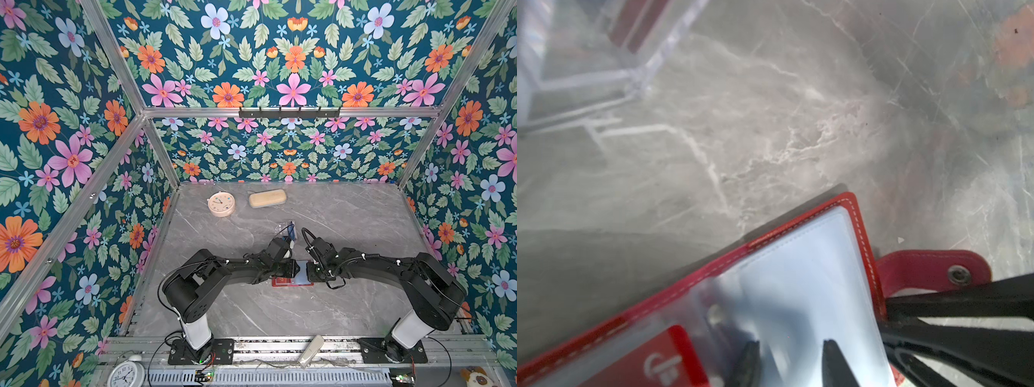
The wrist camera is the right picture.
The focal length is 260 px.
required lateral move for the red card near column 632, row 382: left
